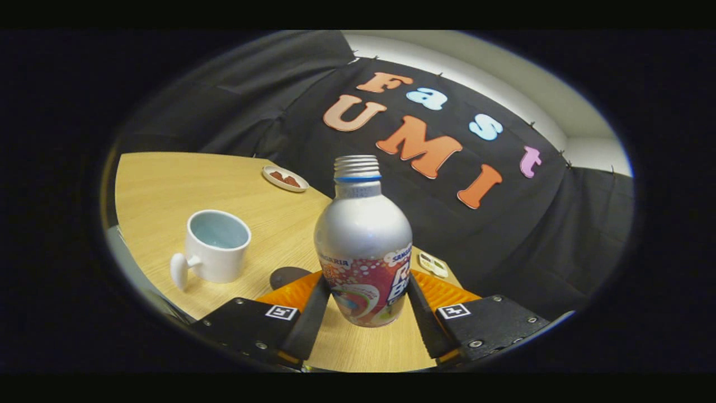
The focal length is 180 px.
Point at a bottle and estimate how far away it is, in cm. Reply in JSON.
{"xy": [364, 246], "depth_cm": 9.6}
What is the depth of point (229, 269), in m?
0.156
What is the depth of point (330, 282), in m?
0.116
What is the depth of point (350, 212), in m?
0.103
